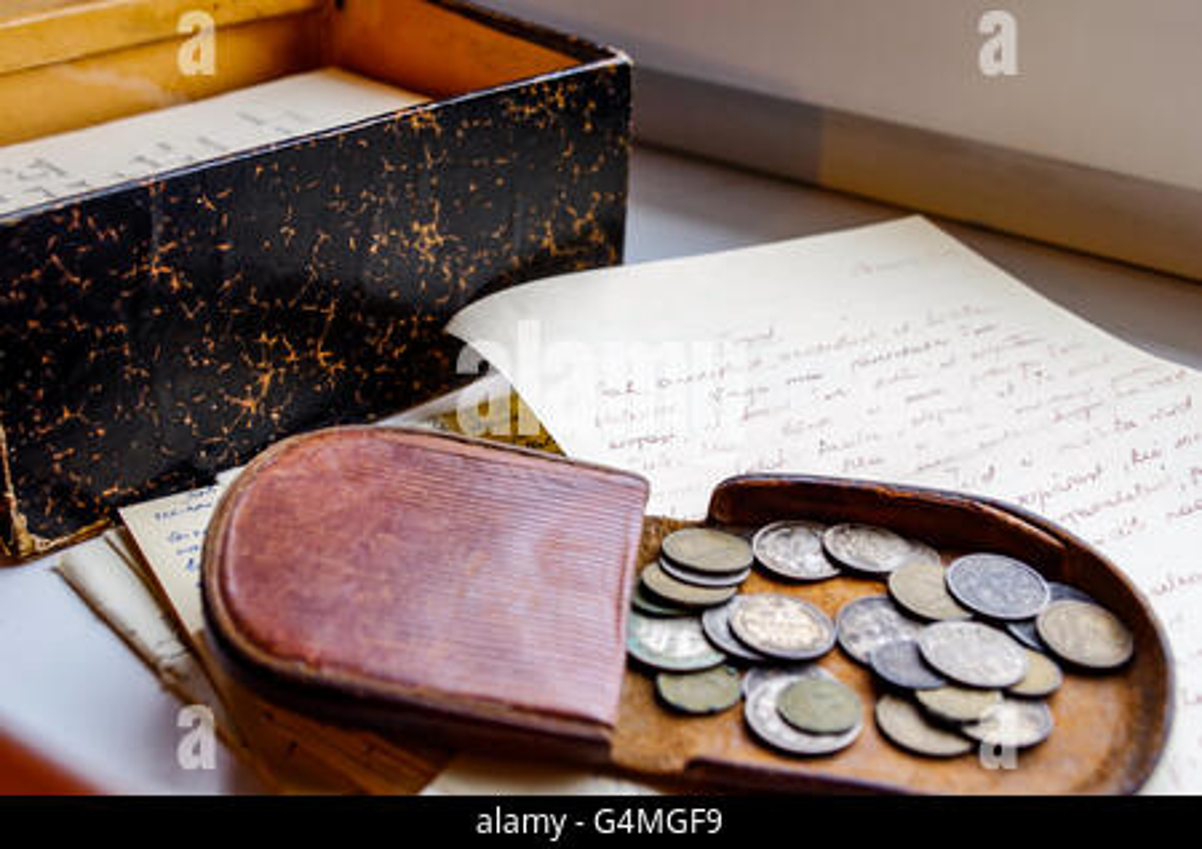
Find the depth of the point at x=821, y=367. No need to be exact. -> The estimated depth of the point at x=821, y=367 from the camera is 44 cm.
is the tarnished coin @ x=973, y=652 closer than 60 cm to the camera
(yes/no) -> Yes.
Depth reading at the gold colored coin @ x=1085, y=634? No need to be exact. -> From the viewpoint of this photo, the gold colored coin @ x=1085, y=634 is 34 cm away.
